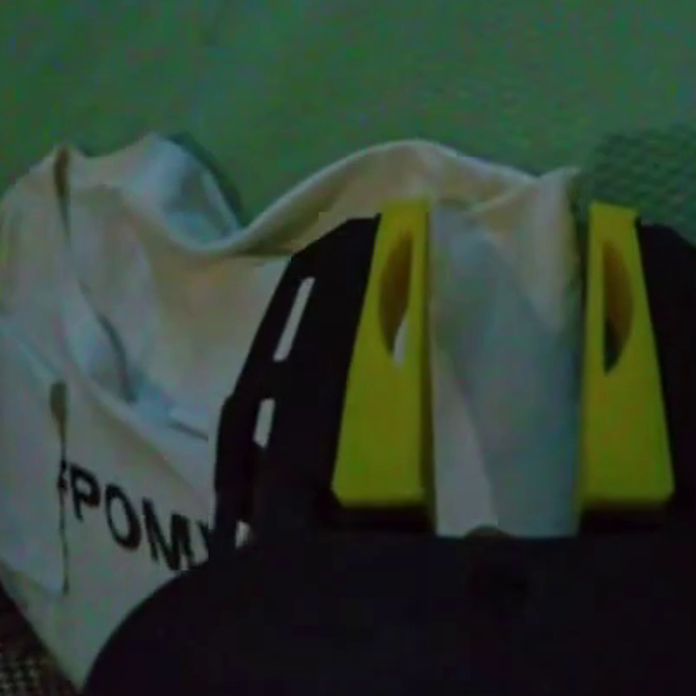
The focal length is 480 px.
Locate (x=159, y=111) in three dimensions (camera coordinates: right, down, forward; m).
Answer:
(-0.131, -0.141, 0.288)

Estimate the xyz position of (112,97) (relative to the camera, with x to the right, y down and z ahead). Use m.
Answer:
(-0.185, -0.165, 0.317)

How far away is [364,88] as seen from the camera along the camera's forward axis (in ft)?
0.704

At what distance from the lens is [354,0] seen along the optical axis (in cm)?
21.9

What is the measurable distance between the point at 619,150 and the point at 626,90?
0.028m

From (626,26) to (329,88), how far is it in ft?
0.488

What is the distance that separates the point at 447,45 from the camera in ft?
0.634

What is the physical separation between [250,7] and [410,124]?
0.494 feet

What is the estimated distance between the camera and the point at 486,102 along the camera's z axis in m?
0.185

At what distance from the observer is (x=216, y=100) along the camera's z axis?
263mm

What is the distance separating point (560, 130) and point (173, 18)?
0.943 ft

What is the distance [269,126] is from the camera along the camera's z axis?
242 mm

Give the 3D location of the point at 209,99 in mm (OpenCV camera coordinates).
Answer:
(-91, -139, 266)

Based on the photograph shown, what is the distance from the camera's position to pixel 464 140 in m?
0.190

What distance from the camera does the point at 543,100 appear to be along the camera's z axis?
17.2cm

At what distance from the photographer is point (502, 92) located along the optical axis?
0.181 metres
